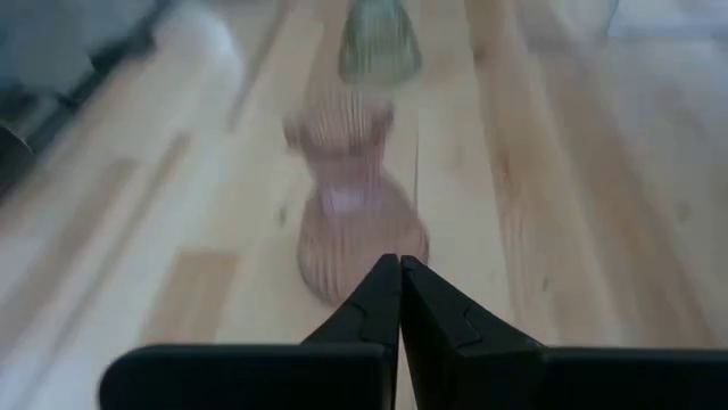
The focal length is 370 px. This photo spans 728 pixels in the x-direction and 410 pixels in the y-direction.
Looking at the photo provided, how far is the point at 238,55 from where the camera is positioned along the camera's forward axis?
1.094ft

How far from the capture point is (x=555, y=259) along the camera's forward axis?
0.180 meters

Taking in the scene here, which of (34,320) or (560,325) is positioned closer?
(560,325)

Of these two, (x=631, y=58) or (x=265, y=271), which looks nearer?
(x=265, y=271)

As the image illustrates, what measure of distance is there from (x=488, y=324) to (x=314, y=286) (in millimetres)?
127

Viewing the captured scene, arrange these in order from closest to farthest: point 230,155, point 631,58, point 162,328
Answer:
point 162,328, point 230,155, point 631,58

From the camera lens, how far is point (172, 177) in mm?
243

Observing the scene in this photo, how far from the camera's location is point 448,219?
0.201m

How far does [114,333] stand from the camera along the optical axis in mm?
179

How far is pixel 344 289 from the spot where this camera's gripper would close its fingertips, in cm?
7.0

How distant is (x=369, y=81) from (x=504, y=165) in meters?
0.128

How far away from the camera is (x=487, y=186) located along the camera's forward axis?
0.212 meters

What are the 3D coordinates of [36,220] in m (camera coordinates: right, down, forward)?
(-0.208, 0.008, 0.230)

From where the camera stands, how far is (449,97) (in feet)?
0.876

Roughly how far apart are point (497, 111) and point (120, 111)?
294mm

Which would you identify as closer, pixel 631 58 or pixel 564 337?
pixel 564 337

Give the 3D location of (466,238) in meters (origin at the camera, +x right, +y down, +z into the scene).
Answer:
(0.053, 0.016, 0.192)

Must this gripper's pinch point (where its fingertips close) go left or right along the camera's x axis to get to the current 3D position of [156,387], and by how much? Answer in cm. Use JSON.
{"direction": "left", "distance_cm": 3.0}

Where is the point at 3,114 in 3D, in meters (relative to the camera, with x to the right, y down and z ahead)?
(-0.244, -0.063, 0.247)

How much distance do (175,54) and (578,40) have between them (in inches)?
14.06

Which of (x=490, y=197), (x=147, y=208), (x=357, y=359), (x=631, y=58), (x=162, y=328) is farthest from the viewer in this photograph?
(x=631, y=58)

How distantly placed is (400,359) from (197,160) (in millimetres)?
188

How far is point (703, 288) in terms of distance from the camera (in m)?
0.164

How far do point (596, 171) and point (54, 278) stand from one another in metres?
0.312

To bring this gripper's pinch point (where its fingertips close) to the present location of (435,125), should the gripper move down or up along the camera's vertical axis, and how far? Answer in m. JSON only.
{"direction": "up", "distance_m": 0.074}

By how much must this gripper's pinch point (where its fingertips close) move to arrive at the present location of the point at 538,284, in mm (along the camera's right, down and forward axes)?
(71, 18, 64)

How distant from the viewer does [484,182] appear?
0.215 m
